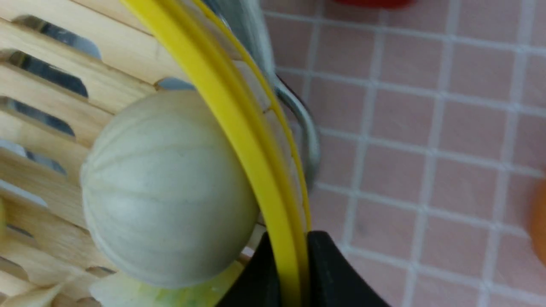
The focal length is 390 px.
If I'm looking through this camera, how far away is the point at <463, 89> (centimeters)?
Around 27.2 cm.
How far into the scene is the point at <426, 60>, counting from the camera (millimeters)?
278 mm, roughly.
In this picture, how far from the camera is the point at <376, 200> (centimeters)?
About 27.9 cm from the camera.
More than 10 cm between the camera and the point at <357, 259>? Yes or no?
yes
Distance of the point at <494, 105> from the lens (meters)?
The camera is 0.268 m from the point at <494, 105>.
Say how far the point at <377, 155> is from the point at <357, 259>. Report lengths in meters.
approx 0.076 m
